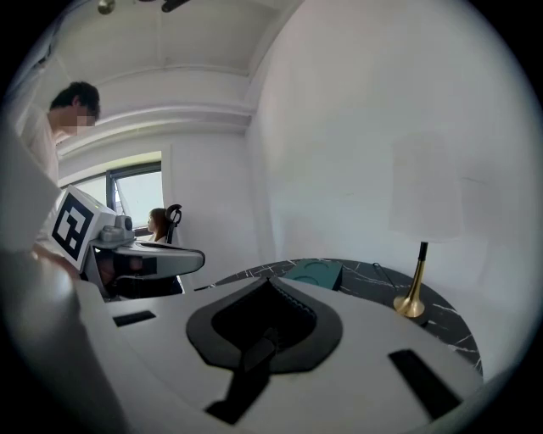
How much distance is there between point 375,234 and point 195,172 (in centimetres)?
165.9

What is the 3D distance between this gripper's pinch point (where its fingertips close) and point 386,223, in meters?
0.492

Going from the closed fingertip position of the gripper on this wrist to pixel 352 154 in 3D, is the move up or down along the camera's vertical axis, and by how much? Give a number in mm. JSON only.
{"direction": "up", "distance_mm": 304}

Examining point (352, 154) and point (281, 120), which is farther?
point (281, 120)

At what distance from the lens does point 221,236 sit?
1.443 metres

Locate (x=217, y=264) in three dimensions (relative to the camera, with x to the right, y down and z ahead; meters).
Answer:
(-0.664, 0.587, 1.427)

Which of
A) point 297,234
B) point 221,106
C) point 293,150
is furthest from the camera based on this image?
point 221,106

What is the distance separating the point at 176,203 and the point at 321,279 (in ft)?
5.086

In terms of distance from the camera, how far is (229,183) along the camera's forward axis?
1.459 meters

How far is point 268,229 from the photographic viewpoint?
1.249m

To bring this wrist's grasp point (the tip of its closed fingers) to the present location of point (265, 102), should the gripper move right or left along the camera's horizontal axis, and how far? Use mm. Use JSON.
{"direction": "left", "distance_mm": 51}

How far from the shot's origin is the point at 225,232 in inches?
57.36

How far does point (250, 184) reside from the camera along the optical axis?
1524 mm

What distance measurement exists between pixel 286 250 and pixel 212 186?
108.8 cm

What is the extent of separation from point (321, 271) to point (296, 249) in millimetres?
531

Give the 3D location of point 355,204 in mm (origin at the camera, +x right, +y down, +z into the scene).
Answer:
(342, -48, 471)

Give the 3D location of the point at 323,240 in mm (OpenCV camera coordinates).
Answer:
(275, 129, 655)

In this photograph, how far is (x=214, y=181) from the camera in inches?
54.70

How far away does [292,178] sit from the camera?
812 mm

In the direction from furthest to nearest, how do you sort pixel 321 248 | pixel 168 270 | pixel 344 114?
pixel 321 248, pixel 344 114, pixel 168 270

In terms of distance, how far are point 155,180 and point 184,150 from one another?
1.899 feet

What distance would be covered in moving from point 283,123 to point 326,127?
1.291 feet

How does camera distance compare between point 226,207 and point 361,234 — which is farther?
point 226,207

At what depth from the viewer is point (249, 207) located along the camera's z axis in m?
1.562

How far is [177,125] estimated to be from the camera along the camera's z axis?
41.31 inches

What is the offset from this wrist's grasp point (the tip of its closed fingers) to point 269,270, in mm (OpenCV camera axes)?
(-7, 190, 438)

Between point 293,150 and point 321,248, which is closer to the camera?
point 321,248
